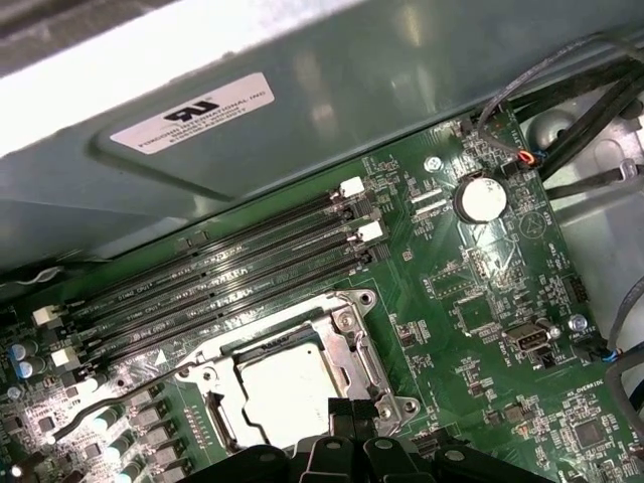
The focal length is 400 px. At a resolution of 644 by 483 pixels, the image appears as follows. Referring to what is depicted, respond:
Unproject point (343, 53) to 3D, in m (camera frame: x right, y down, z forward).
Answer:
(0.004, -0.037, 0.075)

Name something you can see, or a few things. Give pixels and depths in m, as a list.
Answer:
- cpu cover [353, 347]: 0.183 m

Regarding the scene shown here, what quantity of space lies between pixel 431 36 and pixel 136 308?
17.1 cm

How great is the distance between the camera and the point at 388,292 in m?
0.187

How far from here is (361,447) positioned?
0.111 metres

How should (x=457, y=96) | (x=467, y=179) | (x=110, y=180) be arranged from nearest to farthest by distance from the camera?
(x=110, y=180) → (x=457, y=96) → (x=467, y=179)

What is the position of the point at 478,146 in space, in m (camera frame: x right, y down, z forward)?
(0.073, -0.047, 0.184)

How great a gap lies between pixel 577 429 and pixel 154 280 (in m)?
0.214

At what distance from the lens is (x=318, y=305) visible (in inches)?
7.36

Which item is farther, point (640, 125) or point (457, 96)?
point (640, 125)

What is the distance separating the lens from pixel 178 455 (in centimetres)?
18.9

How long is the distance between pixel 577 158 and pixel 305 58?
0.611 feet

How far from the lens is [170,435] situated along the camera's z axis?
188 millimetres

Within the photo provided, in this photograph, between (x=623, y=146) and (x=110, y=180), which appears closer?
(x=110, y=180)

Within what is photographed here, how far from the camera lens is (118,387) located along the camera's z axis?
0.193m

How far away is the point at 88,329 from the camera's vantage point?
18.9 cm

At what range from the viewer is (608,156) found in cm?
20.0

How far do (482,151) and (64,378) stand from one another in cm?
21.5
